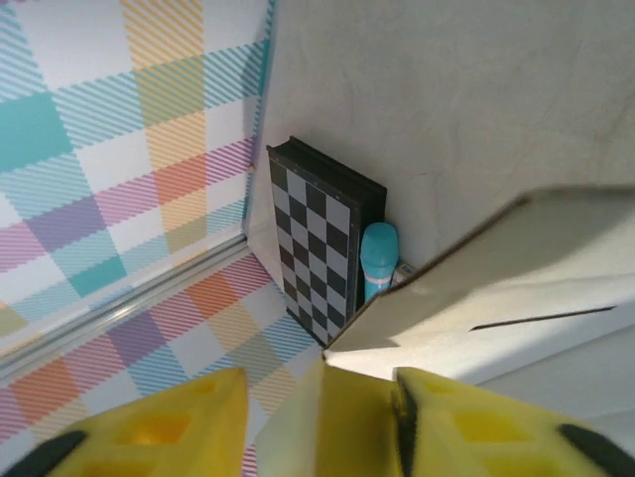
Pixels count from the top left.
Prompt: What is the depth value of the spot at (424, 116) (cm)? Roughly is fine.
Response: Approx. 36 cm.

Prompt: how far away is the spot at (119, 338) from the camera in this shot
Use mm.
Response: Approx. 790 mm.

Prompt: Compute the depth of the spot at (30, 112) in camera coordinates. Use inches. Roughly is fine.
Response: Approx. 16 in.

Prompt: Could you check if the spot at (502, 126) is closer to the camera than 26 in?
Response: Yes.

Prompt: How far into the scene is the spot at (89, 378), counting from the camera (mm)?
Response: Approx. 741 mm.

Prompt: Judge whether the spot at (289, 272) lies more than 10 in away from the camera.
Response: Yes.

